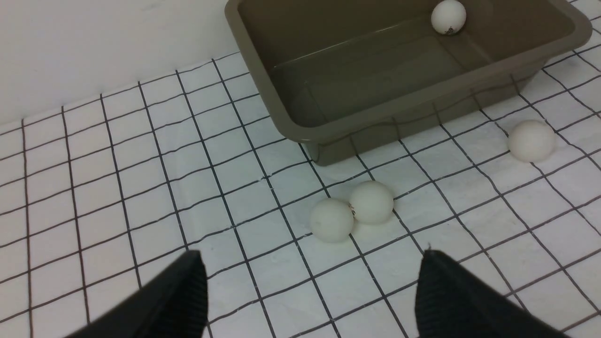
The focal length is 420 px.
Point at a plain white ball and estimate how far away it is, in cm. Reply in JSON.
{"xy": [531, 143], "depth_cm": 39.8}
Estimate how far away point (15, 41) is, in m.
0.45
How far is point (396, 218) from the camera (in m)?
0.39
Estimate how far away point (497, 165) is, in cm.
41.7
